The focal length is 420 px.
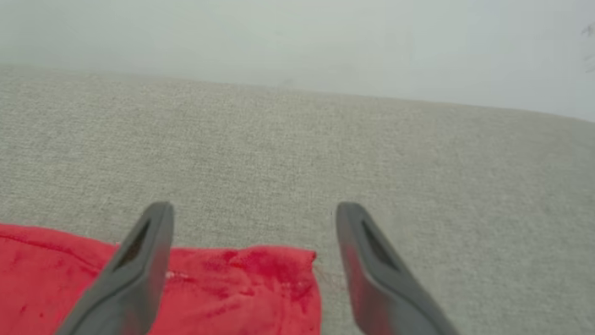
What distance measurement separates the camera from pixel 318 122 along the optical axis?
0.318 m

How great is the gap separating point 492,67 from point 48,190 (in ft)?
1.680

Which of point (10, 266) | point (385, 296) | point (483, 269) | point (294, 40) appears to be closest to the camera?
point (385, 296)

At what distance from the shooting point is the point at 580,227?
0.251 metres

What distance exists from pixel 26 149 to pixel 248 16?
33.5 cm

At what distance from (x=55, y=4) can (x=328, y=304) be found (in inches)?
21.11

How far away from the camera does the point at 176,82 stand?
1.188 feet

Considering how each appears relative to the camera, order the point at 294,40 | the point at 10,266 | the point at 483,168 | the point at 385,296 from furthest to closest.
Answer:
the point at 294,40 → the point at 483,168 → the point at 10,266 → the point at 385,296

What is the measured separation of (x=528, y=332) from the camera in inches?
7.42

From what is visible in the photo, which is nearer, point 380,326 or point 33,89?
point 380,326

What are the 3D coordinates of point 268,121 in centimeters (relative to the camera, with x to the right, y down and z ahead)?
(-2.2, -3.4, 30.9)

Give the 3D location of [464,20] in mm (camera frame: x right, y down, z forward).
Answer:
(190, -168, 506)

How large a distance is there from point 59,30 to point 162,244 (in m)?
0.565

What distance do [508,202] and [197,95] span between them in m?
0.238

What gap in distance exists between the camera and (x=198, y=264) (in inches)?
7.40

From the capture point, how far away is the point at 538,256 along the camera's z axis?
226mm

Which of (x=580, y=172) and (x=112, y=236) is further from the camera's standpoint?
(x=580, y=172)

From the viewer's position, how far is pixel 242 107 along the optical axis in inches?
12.82

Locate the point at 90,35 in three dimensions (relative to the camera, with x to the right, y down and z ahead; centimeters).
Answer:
(-27.8, -17.8, 53.4)

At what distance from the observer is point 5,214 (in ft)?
0.663

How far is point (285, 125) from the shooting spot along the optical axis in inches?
12.08

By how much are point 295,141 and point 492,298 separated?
15.1 centimetres

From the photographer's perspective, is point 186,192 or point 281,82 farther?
point 281,82
